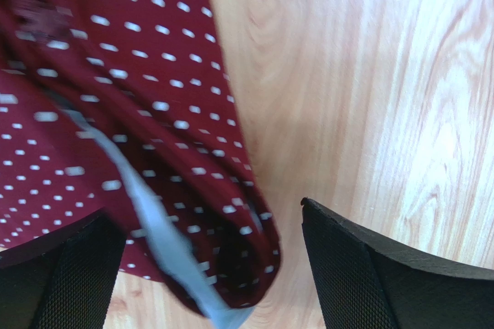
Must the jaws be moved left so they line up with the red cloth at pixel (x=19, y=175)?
yes
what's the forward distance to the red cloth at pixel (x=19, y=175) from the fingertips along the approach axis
Roughly 0.046 m.
